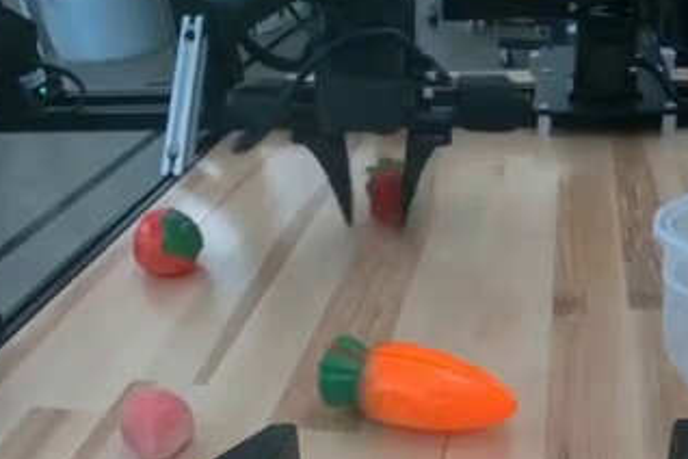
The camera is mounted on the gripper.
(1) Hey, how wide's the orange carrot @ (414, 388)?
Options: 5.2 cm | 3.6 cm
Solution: 3.6 cm
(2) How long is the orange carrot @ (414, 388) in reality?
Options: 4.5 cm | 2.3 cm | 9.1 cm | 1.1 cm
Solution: 9.1 cm
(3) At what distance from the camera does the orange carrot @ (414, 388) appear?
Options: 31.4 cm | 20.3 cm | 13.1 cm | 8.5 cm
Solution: 31.4 cm
